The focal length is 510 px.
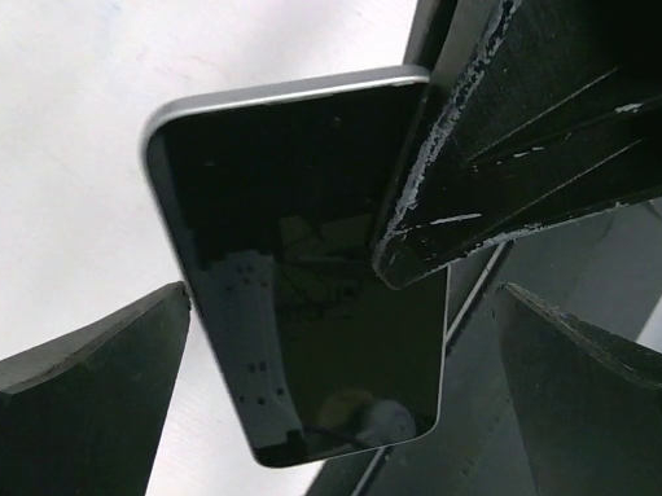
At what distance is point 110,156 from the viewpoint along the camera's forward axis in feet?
1.190

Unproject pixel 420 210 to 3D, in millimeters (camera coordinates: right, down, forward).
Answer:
(21, -9, 118)

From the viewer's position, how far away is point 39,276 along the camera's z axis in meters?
0.359

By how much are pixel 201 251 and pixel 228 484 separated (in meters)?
0.306

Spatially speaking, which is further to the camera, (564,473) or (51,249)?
(51,249)

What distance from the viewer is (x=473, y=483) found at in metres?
0.387

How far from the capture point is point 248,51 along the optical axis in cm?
37.1

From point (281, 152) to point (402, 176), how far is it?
0.028 meters

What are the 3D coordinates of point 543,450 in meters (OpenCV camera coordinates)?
(0.048, 0.045, 0.113)

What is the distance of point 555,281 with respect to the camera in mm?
392

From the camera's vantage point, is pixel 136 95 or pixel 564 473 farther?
pixel 136 95

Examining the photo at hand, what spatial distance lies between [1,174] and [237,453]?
25.8cm

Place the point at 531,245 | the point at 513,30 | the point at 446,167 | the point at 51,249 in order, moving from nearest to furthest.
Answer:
the point at 513,30, the point at 446,167, the point at 51,249, the point at 531,245

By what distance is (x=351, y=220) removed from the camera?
12.5cm

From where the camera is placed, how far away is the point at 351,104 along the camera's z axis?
0.106 meters

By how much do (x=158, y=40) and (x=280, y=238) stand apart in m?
0.303

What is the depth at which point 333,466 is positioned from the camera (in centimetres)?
38.2

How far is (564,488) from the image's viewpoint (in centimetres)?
10.2

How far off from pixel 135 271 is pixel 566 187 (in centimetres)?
31.7

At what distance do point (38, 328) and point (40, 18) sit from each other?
0.713 ft

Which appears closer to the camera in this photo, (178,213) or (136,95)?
(178,213)

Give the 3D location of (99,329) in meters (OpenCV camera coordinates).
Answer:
(-0.048, 0.017, 0.107)

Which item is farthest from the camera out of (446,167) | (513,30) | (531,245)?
(531,245)
